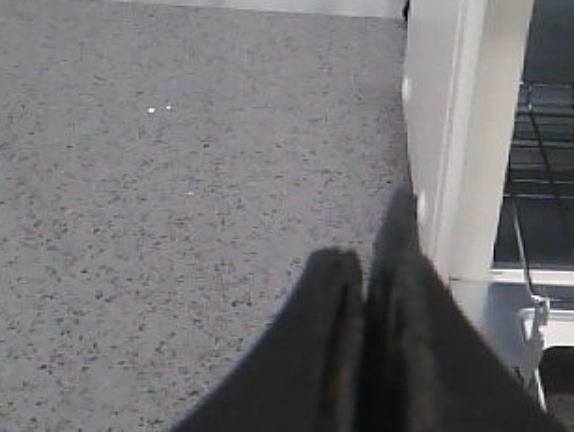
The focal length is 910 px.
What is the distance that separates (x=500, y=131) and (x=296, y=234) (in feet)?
0.556

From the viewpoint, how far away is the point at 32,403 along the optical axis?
16.05 inches

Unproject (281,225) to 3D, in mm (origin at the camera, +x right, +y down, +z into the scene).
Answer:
(-3, 5, 513)

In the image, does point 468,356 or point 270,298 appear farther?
point 270,298

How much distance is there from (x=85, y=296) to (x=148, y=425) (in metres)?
0.091

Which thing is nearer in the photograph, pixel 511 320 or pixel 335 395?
pixel 335 395

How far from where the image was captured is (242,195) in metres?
0.537

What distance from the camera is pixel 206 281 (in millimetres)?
474

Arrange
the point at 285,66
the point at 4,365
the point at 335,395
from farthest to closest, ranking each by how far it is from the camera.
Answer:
the point at 285,66 → the point at 4,365 → the point at 335,395

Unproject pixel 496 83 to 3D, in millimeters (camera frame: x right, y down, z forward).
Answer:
(81, -51, 349)

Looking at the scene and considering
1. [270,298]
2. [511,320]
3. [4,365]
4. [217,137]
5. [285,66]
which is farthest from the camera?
[285,66]

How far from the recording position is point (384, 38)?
72.3 centimetres

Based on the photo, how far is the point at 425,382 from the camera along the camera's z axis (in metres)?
0.085

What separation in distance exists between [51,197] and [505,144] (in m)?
0.276

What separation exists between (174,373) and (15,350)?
72mm

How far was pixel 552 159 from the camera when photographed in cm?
51.0

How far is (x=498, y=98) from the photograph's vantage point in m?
0.354

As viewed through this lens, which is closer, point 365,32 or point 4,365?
point 4,365

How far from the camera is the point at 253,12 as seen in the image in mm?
762

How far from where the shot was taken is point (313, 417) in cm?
7.8

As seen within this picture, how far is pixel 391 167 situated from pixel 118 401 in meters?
0.231

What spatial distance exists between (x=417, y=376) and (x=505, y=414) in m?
0.010

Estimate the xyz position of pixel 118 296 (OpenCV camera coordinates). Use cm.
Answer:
(-8.1, 3.8, 46.4)
